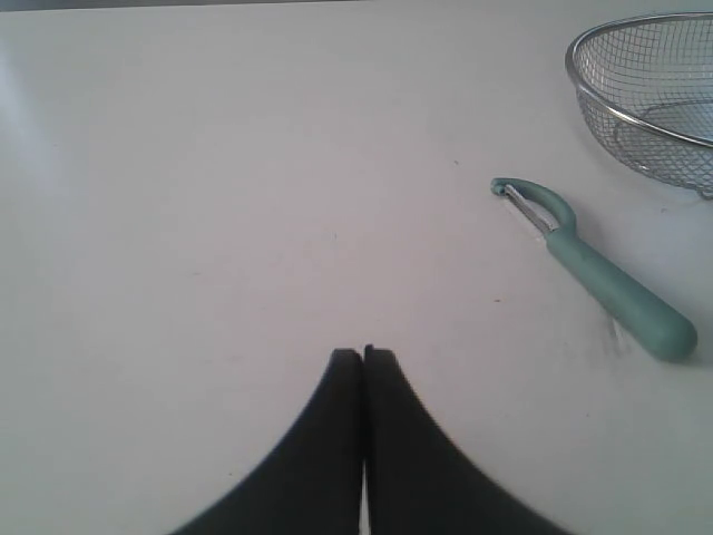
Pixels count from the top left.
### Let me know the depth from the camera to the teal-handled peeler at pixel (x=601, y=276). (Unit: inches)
11.5 in

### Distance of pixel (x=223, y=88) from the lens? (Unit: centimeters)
48.8 cm

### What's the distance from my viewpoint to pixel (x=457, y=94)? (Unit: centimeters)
48.0 cm

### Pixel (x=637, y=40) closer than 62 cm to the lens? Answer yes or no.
yes

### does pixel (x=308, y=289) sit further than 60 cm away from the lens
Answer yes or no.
no

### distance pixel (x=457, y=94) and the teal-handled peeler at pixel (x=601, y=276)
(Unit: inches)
9.5 in

